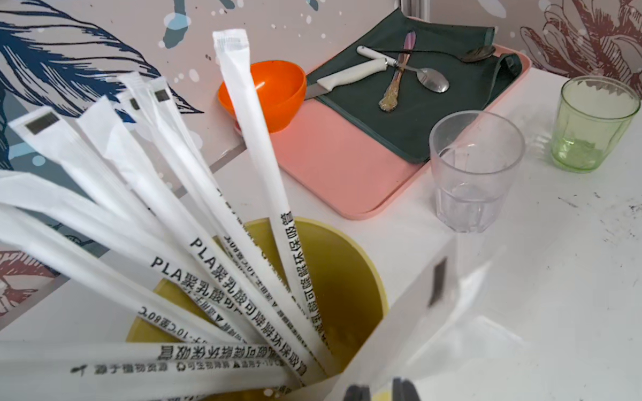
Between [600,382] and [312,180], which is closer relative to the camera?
[600,382]

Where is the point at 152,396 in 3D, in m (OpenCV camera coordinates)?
(-0.062, 0.070, 0.150)

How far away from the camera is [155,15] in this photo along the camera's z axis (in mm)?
432

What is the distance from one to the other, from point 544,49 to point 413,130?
1.001 feet

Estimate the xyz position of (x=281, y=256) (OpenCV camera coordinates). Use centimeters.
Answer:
(-1.9, 2.8, 19.9)

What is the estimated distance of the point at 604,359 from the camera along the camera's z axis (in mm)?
252

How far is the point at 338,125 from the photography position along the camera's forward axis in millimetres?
493

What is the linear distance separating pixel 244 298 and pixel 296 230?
0.041 metres

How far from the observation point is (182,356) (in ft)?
0.546

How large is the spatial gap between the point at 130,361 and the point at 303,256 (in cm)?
8.4

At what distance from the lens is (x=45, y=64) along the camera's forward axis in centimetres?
38.9

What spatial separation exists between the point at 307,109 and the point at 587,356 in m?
0.427

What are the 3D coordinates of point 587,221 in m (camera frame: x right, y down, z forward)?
(0.270, 0.020, 0.326)

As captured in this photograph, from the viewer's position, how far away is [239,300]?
0.182 metres

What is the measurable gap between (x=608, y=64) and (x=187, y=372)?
646 mm

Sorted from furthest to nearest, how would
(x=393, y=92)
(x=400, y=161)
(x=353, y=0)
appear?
(x=353, y=0), (x=393, y=92), (x=400, y=161)

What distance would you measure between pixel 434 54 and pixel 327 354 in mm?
492

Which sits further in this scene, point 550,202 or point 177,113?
point 550,202

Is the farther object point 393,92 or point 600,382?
point 393,92

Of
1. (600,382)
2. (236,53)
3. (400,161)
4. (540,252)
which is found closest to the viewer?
(236,53)

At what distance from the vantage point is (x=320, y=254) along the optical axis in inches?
8.06

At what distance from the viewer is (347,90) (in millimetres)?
535

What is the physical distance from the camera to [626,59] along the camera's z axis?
462 millimetres
